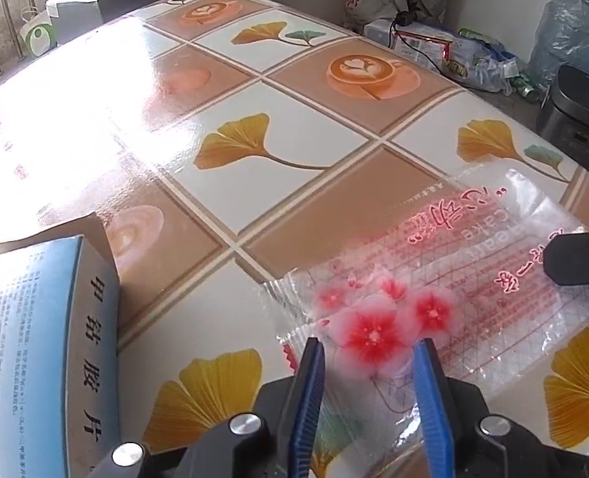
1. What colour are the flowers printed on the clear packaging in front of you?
Red and pink
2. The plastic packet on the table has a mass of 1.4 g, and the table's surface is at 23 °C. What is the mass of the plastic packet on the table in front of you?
1.4 g
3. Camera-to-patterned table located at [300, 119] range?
About 21.4 centimeters
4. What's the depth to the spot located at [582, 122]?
About 77.6 centimeters
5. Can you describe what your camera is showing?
Gripper fingers reach over a clear printed plastic packet on a table with a tile pattern of leaves and coffee cups, with a box to the left and some clutter in the background.
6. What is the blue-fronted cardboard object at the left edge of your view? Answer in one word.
Box
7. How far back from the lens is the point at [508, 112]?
About 104.6 centimeters
